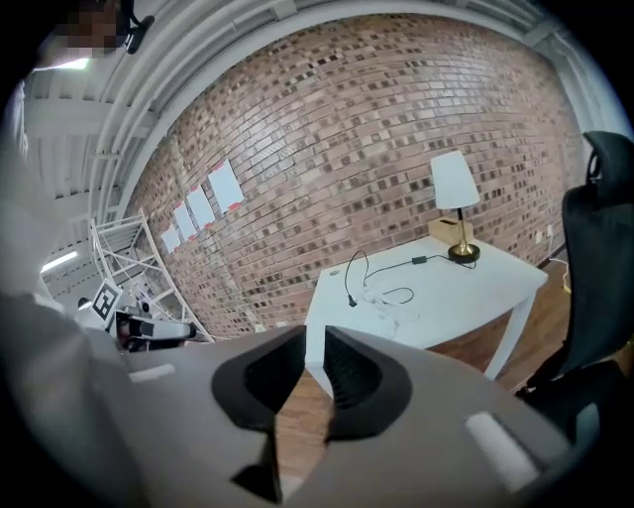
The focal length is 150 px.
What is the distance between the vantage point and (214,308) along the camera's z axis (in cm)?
128.3

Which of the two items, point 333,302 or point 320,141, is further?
point 320,141

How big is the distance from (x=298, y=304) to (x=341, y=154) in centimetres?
98.1

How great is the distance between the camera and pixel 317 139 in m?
0.685

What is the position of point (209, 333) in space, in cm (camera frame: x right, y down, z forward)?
(-131.0, 101.0, 150.4)

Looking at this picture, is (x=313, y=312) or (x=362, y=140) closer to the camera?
(x=313, y=312)

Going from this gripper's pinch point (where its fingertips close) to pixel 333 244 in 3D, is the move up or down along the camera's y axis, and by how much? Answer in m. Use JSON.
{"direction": "up", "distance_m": 0.099}

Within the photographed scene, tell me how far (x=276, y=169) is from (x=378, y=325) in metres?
0.875

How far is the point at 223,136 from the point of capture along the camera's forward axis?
74.6 centimetres

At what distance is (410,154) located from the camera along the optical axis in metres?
0.621

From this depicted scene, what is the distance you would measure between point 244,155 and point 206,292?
1232 millimetres

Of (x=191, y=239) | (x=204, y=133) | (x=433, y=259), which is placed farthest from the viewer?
(x=191, y=239)

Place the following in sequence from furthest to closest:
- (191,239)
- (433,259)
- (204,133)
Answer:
1. (191,239)
2. (204,133)
3. (433,259)

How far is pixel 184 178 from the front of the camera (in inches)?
34.93

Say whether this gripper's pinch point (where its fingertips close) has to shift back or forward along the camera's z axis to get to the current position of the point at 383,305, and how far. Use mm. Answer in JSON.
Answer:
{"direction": "forward", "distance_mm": 318}

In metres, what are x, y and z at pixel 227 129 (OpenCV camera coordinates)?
(-0.568, -0.800, 0.727)

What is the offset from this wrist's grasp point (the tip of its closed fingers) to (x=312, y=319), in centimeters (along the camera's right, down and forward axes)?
(-0.2, 18.9, 40.6)

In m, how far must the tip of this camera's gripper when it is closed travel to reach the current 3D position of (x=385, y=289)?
0.484

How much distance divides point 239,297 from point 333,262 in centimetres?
84.3

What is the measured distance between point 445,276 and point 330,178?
68.1 cm

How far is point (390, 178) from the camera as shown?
68.4 cm

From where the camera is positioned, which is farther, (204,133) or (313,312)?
(204,133)

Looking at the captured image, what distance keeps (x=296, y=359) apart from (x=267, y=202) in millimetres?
877

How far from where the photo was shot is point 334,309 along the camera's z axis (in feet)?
1.720

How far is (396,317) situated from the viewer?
36.6 cm

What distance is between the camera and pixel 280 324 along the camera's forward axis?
1.153 metres

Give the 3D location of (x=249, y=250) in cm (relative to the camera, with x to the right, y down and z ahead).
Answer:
(-44.9, -1.4, 97.5)
